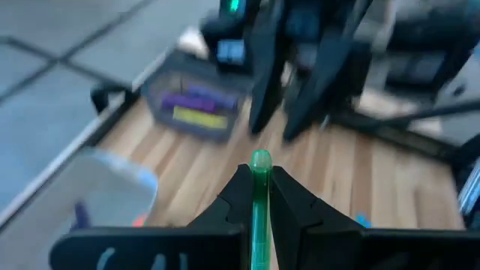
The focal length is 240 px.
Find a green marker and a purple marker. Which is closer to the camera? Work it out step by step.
Green marker: pixel (260, 163), depth ≈ 9.9 cm
Purple marker: pixel (174, 100), depth ≈ 54.9 cm
Depths: 9.9 < 54.9
Answer: green marker
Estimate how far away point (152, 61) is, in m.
1.853
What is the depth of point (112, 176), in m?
0.401
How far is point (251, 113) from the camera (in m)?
0.163
